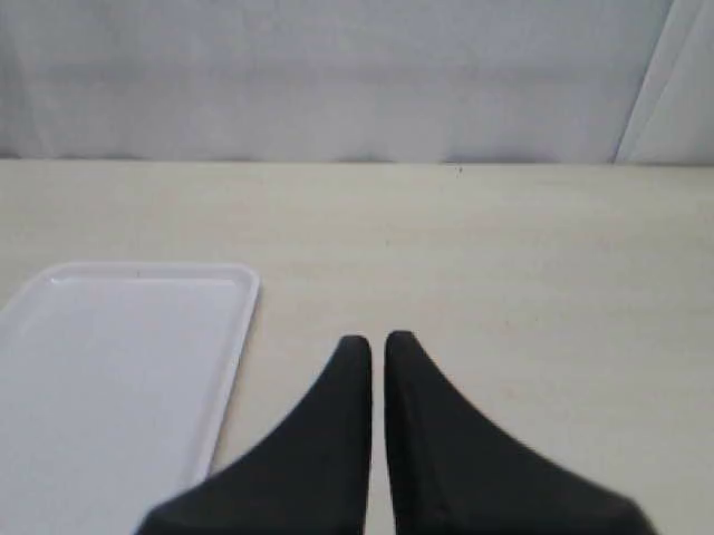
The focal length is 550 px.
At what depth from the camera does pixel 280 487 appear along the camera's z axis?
0.07m

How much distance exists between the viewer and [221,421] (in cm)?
35.1

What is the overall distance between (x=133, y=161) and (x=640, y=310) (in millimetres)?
628

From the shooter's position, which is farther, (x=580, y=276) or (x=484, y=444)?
(x=580, y=276)

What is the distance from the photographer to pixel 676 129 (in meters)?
0.67

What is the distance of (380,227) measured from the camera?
1.888 ft

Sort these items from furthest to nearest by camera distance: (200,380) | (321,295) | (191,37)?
(191,37) → (321,295) → (200,380)

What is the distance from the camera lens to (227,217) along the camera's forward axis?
1.949 ft

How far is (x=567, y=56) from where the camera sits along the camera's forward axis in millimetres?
633

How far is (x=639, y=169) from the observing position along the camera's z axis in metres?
0.71

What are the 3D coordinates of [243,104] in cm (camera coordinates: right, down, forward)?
(-14.2, -17.9, 69.8)

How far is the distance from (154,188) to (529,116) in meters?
0.46

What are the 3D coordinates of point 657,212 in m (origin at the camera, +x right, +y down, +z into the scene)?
(0.332, -0.037, 0.610)

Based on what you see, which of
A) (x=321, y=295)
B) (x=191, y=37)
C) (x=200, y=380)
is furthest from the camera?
(x=191, y=37)

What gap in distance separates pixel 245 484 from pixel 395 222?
0.53 meters

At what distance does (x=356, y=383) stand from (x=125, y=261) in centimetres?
47.6

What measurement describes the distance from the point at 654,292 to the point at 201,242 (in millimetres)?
421

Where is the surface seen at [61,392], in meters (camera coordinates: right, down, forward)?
(-0.201, 0.101, 0.380)

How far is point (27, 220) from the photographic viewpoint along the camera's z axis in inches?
23.37

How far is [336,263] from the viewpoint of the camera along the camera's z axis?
0.52m

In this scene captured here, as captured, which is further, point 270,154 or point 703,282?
point 270,154

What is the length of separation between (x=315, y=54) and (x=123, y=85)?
25.0cm

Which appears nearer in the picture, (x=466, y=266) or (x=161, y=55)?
(x=466, y=266)
